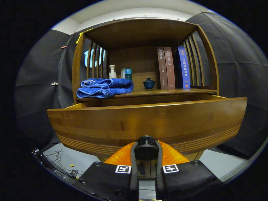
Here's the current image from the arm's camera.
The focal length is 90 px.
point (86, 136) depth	151 mm
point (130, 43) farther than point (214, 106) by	383 mm
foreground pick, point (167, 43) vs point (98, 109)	point (98, 109)
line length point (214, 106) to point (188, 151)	110 mm
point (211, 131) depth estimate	117 mm
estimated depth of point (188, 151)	127 mm
